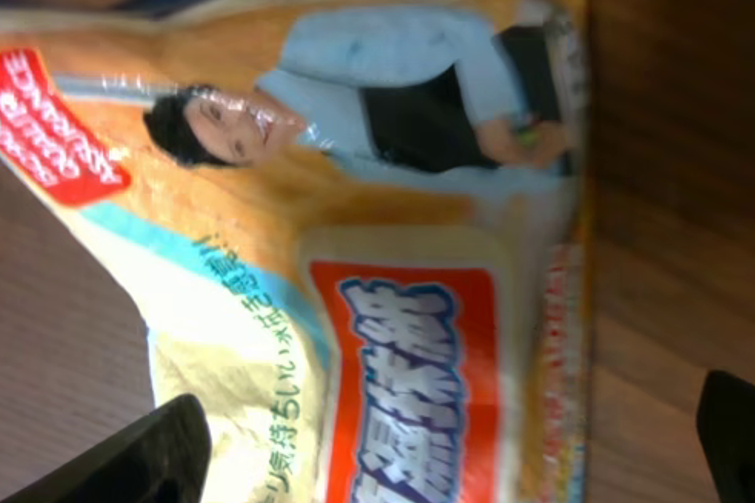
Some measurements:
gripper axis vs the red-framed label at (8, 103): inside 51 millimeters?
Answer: No
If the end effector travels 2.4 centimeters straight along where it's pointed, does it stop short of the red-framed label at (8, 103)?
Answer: Yes
